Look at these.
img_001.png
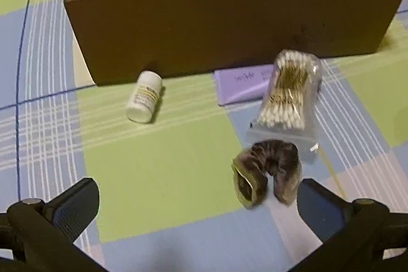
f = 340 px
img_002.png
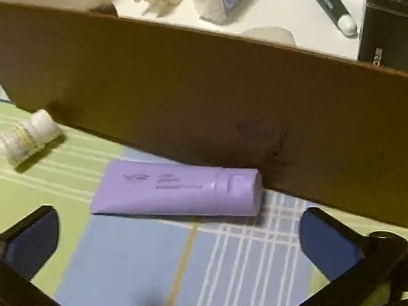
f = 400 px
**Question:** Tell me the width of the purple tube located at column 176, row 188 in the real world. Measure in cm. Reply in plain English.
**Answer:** Width-wise, the purple tube located at column 176, row 188 comes in at 3.4 centimeters.

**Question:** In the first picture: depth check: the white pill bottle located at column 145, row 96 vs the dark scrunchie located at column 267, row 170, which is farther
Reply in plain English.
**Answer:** Checking the white pill bottle located at column 145, row 96 against the dark scrunchie located at column 267, row 170, the farther from the camera turns out to be the white pill bottle.

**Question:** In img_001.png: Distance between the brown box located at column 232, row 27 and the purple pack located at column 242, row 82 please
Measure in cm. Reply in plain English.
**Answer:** The estimated distance from the purple pack located at column 242, row 82 to the brown box located at column 232, row 27 is 6.1 centimeters.

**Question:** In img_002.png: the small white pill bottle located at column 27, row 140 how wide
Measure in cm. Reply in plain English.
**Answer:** A gripper closing on the small white pill bottle located at column 27, row 140 needs an opening of about 2.9 centimeters.

